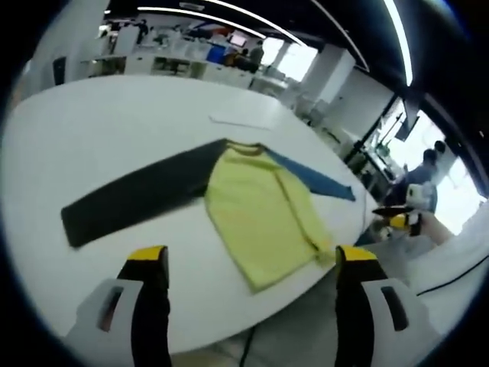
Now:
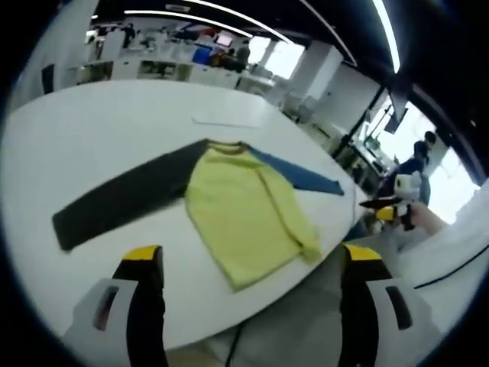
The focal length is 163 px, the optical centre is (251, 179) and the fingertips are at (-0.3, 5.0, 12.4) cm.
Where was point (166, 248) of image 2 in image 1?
[174, 248]
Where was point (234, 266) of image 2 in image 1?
[253, 267]
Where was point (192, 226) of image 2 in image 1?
[212, 226]
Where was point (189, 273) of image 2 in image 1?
[207, 273]
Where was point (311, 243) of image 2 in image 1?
[325, 247]
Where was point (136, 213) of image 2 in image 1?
[153, 211]
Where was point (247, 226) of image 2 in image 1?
[266, 228]
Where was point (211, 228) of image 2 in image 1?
[230, 228]
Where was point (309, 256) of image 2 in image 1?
[323, 260]
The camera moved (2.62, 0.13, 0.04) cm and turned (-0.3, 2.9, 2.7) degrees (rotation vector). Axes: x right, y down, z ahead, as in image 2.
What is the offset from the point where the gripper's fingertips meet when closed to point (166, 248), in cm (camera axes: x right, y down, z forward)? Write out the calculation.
Same point in image 1: (174, 248)
Lens distortion: too large to triangulate
Estimated depth ≈ 21.9 cm
Right of the camera ≈ -13.6 cm
Down from the camera ≈ 11.2 cm
Offset = (right, down, depth) − fingertips = (-13.6, 11.2, 21.9) − (-0.3, 5.0, 12.4) = (-13.3, 6.2, 9.5) cm
Between the fingers? no
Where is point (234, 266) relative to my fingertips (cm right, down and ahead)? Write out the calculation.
Same point in image 1: (253, 267)
Lens distortion: too large to triangulate
Estimated depth ≈ 24.2 cm
Right of the camera ≈ -2.8 cm
Down from the camera ≈ 14.4 cm
Offset = (right, down, depth) − fingertips = (-2.8, 14.4, 24.2) − (-0.3, 5.0, 12.4) = (-2.5, 9.4, 11.8) cm
Between the fingers? no
